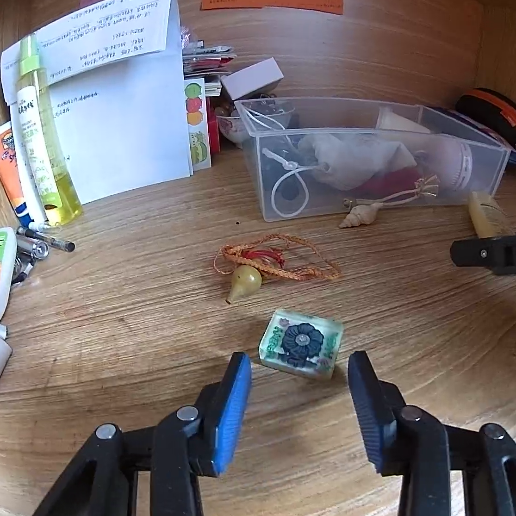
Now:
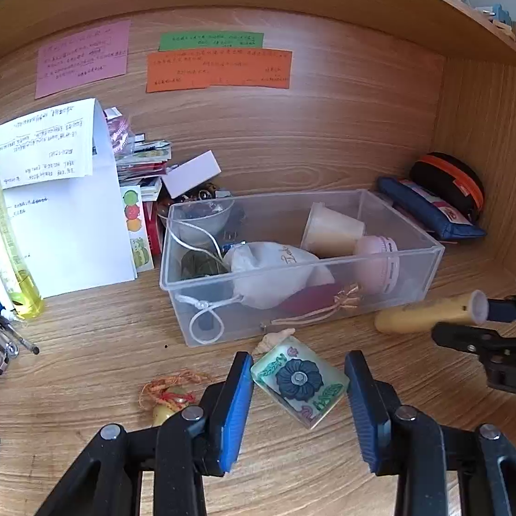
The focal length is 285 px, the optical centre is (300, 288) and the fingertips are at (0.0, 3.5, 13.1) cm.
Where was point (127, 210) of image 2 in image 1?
[188, 102]
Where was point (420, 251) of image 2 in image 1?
[491, 147]
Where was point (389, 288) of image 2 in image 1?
[463, 182]
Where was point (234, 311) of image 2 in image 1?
[318, 184]
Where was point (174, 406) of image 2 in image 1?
[261, 267]
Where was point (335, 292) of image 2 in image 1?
[415, 178]
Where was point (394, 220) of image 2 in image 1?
[458, 127]
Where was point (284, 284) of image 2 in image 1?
[369, 159]
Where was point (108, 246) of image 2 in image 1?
[164, 139]
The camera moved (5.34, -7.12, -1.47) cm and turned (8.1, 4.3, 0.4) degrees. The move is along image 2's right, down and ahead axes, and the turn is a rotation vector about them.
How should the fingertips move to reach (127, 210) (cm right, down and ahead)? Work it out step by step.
Match in image 1: (188, 102)
Lens distortion: too large to triangulate
Depth by eye ~ 26.1 cm
Right of the camera ~ -18.9 cm
Down from the camera ~ -8.5 cm
Offset = (right, down, depth) - fingertips = (-18.9, -8.5, 26.1) - (0.0, 3.5, 13.1) = (-18.9, -12.0, 13.0) cm
If I closed now, would that point be between the fingertips? no
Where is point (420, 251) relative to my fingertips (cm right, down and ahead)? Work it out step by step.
Match in image 1: (491, 147)
Lens distortion: too large to triangulate
Depth by eye ~ 24.6 cm
Right of the camera ~ 11.2 cm
Down from the camera ~ -3.5 cm
Offset = (right, down, depth) - fingertips = (11.2, -3.5, 24.6) - (0.0, 3.5, 13.1) = (11.2, -7.0, 11.5) cm
If I closed now, would that point be between the fingertips? no
